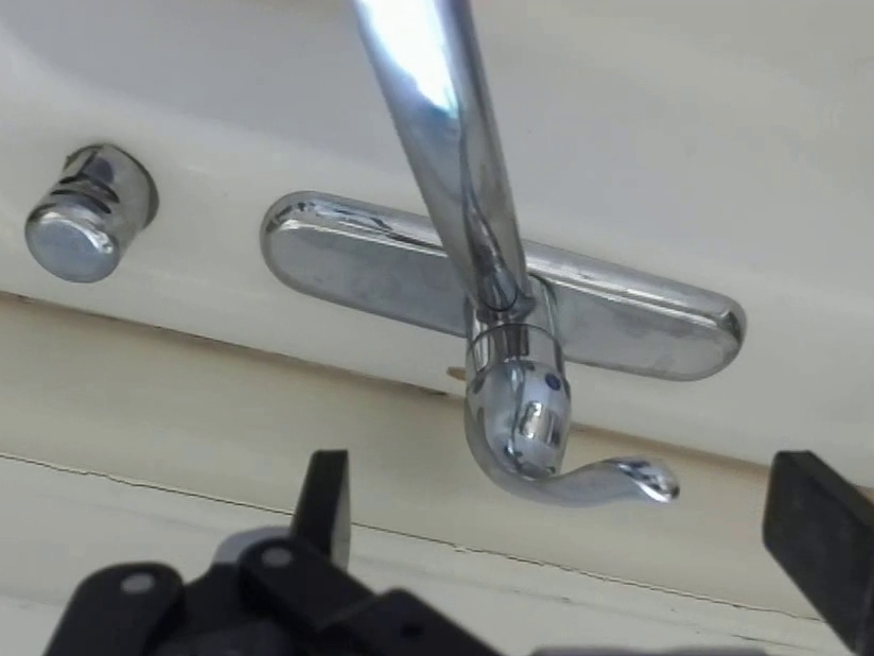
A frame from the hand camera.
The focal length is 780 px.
Question: How long would the cap be if I held it up to a ruler? Measure in centimeters.
Answer: About 6.8cm

Question: What is the distance between the camera and the cap? Measure in centimeters.
Answer: About 34.0cm

